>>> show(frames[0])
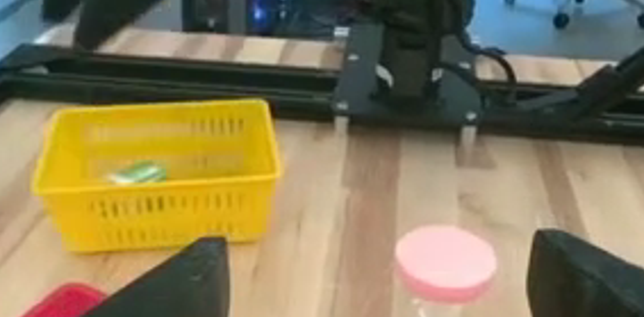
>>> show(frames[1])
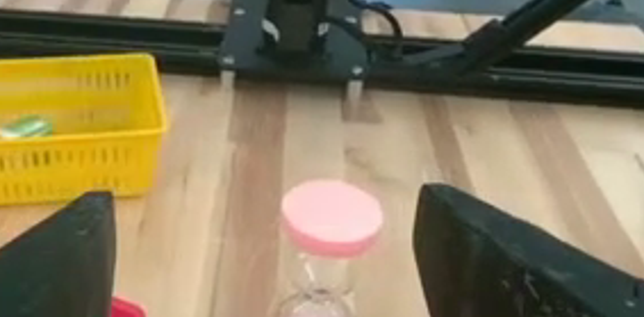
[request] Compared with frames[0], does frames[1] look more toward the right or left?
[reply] Right.
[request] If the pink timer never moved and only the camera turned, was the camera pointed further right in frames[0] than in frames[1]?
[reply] No.
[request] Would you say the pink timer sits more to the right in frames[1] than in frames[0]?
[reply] No.
